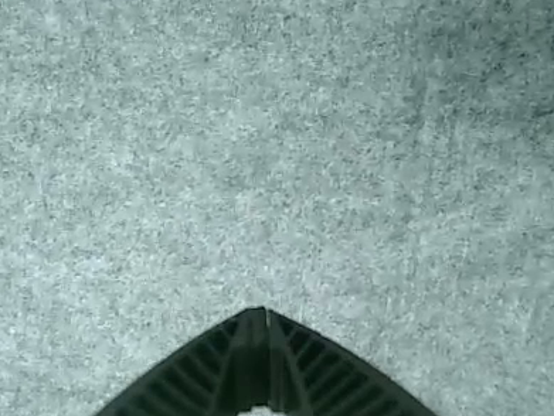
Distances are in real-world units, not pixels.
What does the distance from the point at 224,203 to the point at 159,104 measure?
1.74 inches

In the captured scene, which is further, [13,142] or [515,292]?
[13,142]

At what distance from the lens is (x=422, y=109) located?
226 millimetres

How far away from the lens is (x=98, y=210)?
25.4 cm

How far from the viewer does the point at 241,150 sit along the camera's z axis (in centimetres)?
24.0

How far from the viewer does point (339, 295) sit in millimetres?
244

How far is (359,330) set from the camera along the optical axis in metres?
0.25

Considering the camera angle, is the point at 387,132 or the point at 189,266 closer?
the point at 387,132

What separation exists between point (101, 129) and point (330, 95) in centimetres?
8.9

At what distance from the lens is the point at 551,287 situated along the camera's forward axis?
230 mm

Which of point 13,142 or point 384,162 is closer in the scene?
point 384,162

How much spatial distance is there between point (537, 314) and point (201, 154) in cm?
13.9

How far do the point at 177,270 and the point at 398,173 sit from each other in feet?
0.31

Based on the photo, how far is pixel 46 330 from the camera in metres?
0.27

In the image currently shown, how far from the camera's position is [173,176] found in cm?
24.7

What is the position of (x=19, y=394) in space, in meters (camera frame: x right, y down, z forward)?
(-0.109, 0.079, 0.276)

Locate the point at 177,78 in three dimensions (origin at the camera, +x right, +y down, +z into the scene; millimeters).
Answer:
(-37, -48, 239)

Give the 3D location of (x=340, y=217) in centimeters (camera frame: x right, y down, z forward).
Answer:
(2.4, 0.3, 23.8)

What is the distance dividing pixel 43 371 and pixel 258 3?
173 millimetres

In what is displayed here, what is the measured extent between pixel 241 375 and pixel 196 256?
0.14 meters

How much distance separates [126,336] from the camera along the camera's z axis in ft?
0.86
